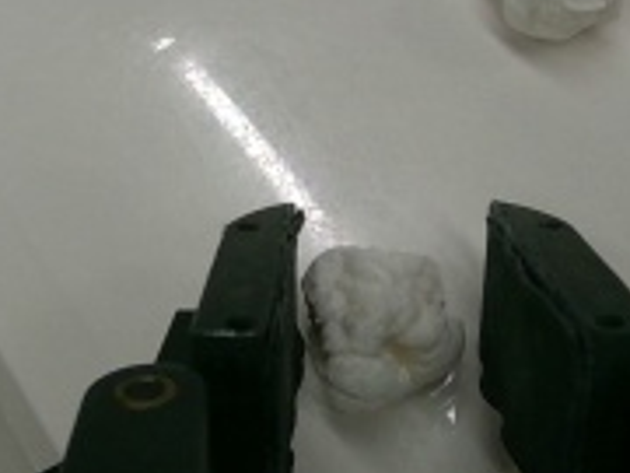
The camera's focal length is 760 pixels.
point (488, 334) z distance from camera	101mm.
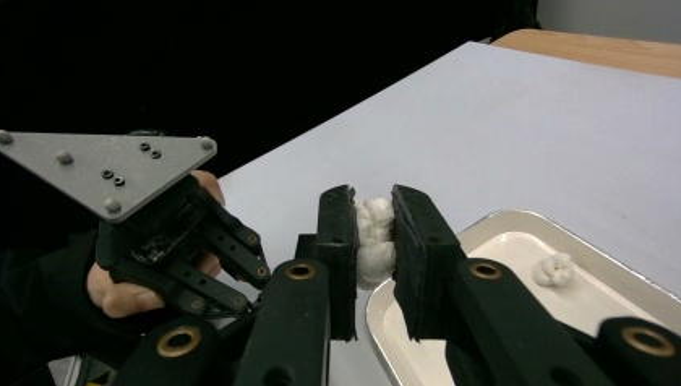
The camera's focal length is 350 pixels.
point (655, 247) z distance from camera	225mm.
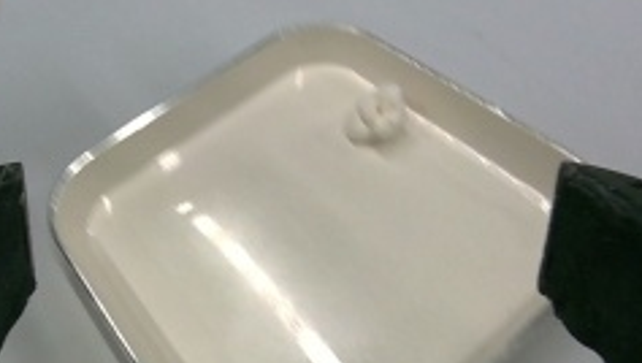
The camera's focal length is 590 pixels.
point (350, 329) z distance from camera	190mm.
